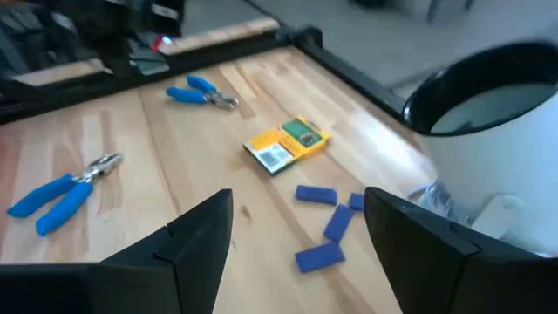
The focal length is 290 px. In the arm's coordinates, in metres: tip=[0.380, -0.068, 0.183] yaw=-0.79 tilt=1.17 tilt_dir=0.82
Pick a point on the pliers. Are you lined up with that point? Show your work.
Pliers: at (202, 96)
Going straight down, the gripper lands: below the image
Gap right in the image ≈ -0.162 m
Gap up in the image ≈ 0.368 m
Image right, in the arm's axes = (cos(yaw), sin(yaw)) = (cos(-0.79), sin(-0.79)) = (0.704, -0.710)
Image up, in the arm's axes = (-sin(yaw), cos(yaw)) = (0.710, 0.704)
Move = gap right · image right + gap up · image up = -0.162 · (0.704, -0.710) + 0.368 · (0.710, 0.704) = (0.147, 0.374) m
Goal = tip + move = (0.380, -0.068) + (0.147, 0.374) = (0.527, 0.306) m
Length of the move = √(0.147² + 0.374²) = 0.402 m
Lined up (within 0.02 m)? 0.402 ≥ 0.02, so no
